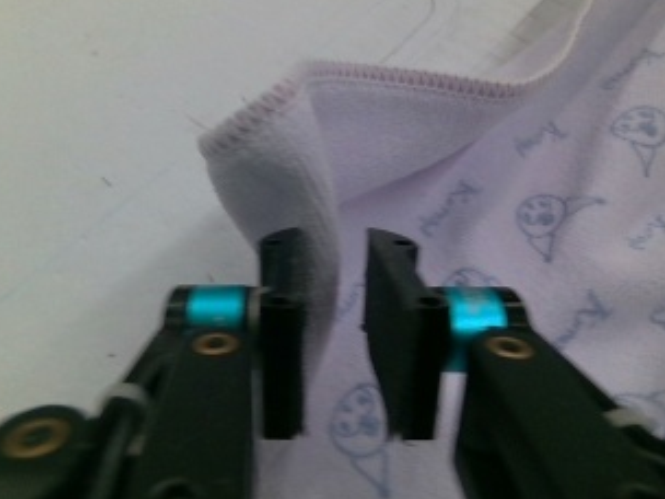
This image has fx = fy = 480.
[INFO] estimated depth of the point at x=294, y=484: 12.9 cm.
[INFO] the point at x=145, y=114 range from camera: 18.5 cm.
[INFO] the point at x=20, y=309 z-depth: 14.1 cm.
[INFO] farther from lens, the point at x=108, y=355 or the point at x=456, y=296: The point at x=108, y=355.
[INFO] the point at x=77, y=110 range from camera: 18.2 cm.
[INFO] Euclidean distance the point at x=20, y=309 to the point at x=456, y=296: 13.3 cm.
